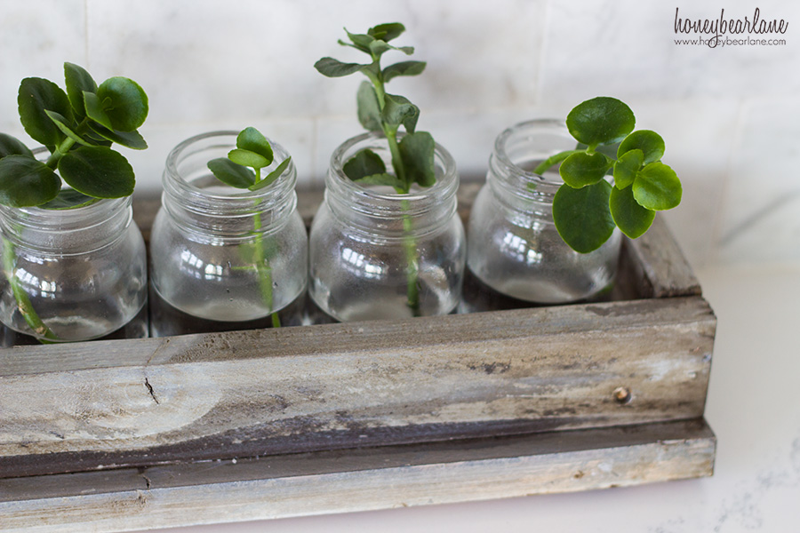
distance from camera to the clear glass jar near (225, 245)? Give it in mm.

623

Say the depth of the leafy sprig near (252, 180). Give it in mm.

628

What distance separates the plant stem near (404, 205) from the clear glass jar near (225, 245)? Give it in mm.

90

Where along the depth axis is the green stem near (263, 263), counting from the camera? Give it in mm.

629

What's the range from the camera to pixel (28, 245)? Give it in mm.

605

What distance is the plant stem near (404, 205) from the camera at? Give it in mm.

618

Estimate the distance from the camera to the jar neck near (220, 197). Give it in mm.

605

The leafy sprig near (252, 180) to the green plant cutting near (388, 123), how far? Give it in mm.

73

